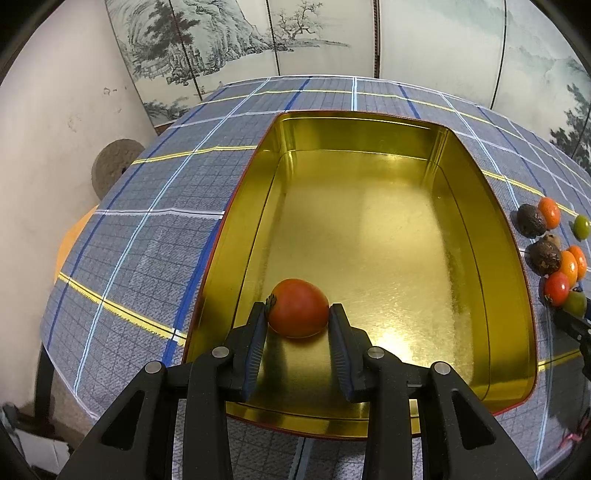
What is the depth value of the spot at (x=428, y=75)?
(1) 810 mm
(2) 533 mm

(2)

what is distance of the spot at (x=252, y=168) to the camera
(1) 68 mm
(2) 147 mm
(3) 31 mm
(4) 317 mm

(2)

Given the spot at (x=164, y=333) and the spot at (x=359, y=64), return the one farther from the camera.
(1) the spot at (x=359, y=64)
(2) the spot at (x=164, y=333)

(1)

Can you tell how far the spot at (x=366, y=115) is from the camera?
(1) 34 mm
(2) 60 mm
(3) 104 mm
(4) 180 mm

(4)

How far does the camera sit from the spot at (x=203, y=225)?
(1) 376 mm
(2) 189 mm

(2)

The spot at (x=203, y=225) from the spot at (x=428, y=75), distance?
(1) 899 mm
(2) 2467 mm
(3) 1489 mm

(1)

